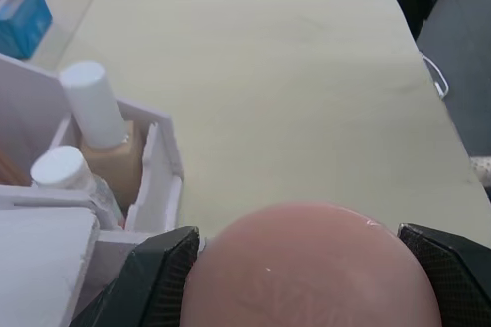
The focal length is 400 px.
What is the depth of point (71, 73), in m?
0.21
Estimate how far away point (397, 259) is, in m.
0.08
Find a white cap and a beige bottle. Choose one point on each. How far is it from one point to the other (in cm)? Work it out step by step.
White cap: at (84, 80), depth ≈ 20.5 cm
Beige bottle: at (113, 140), depth ≈ 22.9 cm
Difference in the image plane ≈ 2.9 cm
Depth difference = 22.9 − 20.5 = 2.4 cm
Total distance = √(difference in the image plane² + depth difference²) = √(2.9² + 2.4²) = 3.8 cm
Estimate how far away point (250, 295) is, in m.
0.07
